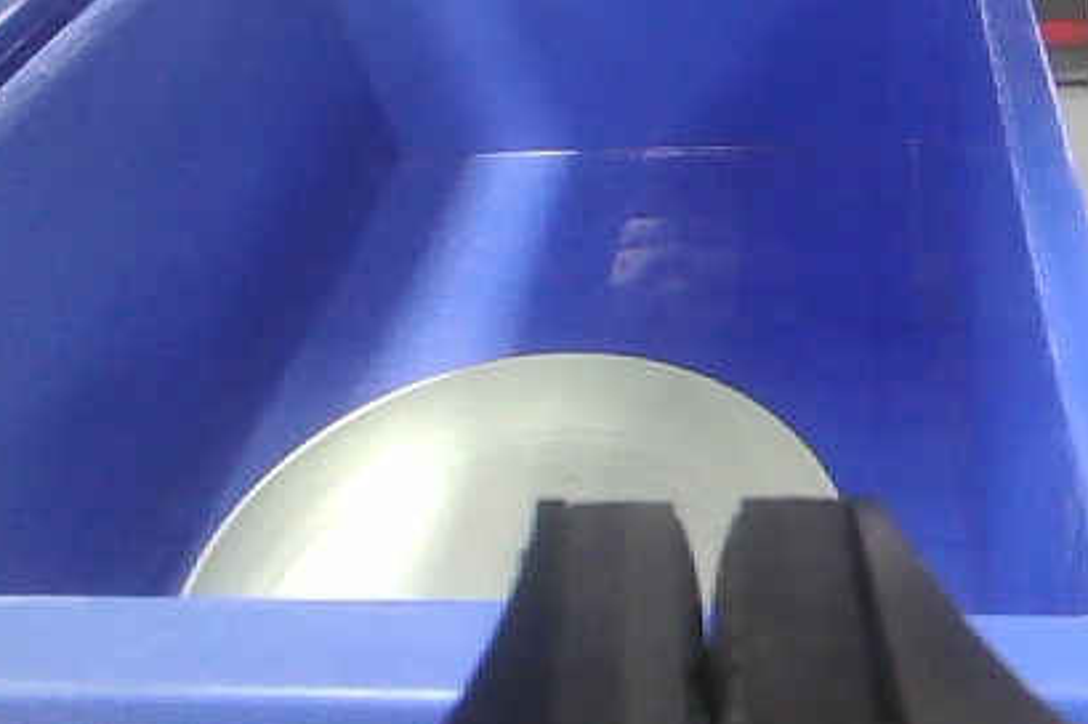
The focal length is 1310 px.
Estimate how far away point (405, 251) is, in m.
0.65
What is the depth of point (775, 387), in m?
0.55
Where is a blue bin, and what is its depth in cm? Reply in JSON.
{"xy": [365, 147], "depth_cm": 69.9}
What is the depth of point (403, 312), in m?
0.61
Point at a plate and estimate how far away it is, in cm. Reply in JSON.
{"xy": [405, 501], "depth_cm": 45.5}
